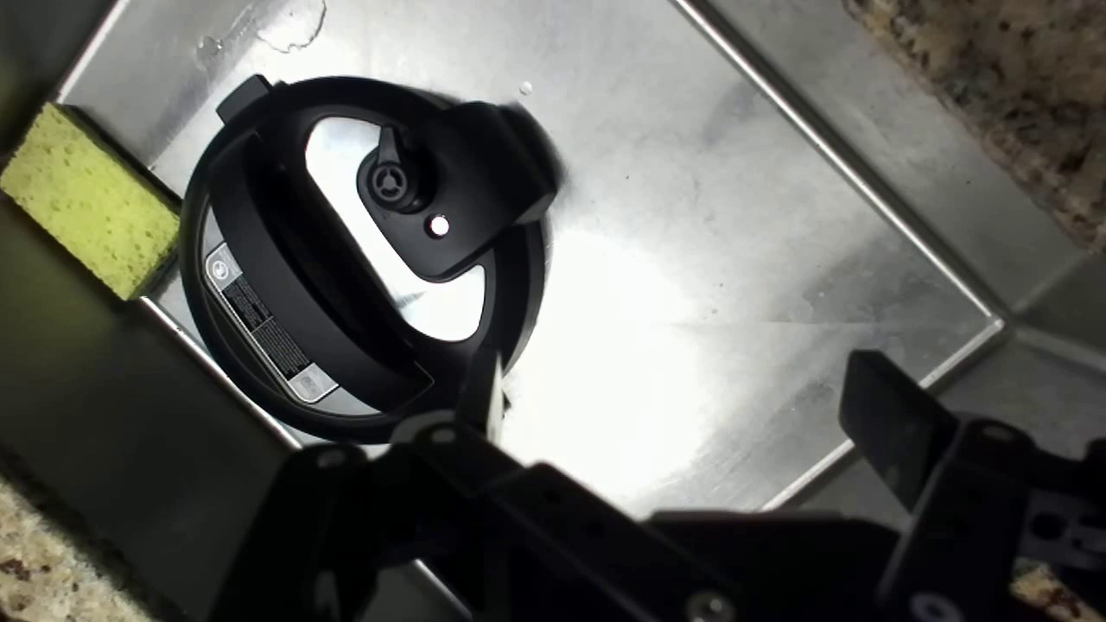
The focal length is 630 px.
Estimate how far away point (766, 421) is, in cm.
38.9
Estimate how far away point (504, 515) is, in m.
0.09
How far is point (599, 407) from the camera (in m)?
0.41
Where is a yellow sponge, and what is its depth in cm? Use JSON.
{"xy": [95, 202], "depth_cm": 41.3}
